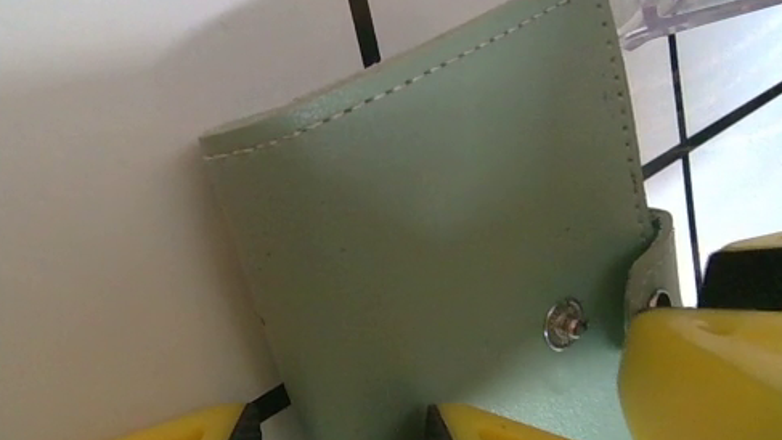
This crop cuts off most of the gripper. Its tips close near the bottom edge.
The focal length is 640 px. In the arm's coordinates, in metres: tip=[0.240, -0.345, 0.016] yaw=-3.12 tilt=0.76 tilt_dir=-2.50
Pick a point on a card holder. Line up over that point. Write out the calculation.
Card holder: pixel (448, 260)
Spot straight below the gripper: (342, 432)
Offset right in the image ≈ 0.010 m
Offset up in the image ≈ 0.027 m
Image right, in the arm's axes = (cos(yaw), sin(yaw)) = (cos(-3.12), sin(-3.12)) = (-1.000, -0.022)
Image up, in the arm's axes = (-sin(yaw), cos(yaw)) = (0.022, -1.000)
Move = offset right * image right + offset up * image up = 0.010 * (-1.000, -0.022) + 0.027 * (0.022, -1.000) = (-0.009, -0.027) m
New position = tip + move = (0.240, -0.345) + (-0.009, -0.027) = (0.231, -0.372) m
Length of the move = sqrt((-0.009)^2 + (-0.027)^2) = 0.028 m
Lined up before the move (within 0.02 m)? 0.028 >= 0.02, so no
